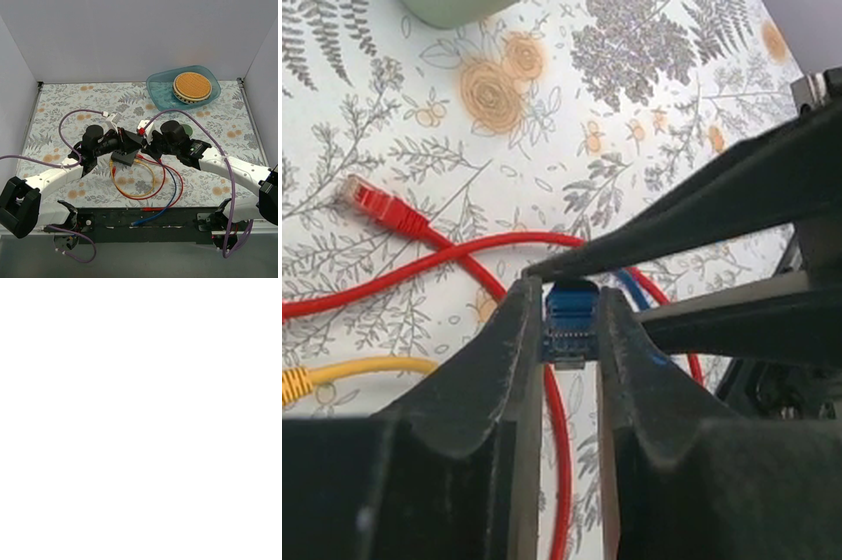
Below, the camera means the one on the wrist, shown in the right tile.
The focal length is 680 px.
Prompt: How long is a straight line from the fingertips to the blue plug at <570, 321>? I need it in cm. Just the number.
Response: 1.0

